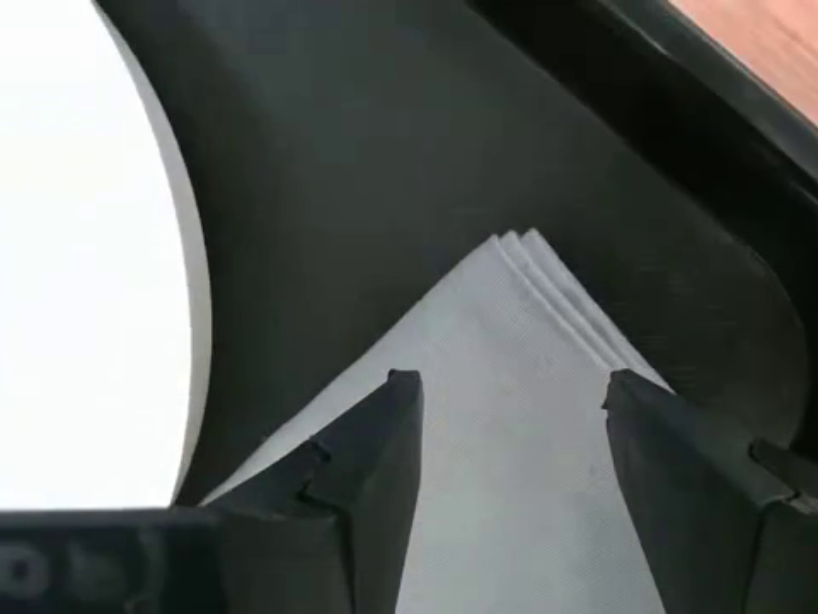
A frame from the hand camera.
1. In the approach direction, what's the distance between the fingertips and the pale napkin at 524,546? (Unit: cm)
Around 1.5 cm forward.
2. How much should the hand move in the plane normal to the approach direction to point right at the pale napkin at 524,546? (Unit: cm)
Move the gripper 0.2 cm right and 5.2 cm down.
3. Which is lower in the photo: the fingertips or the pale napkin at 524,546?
In the photo, the pale napkin at 524,546 appears lower than the fingertips.
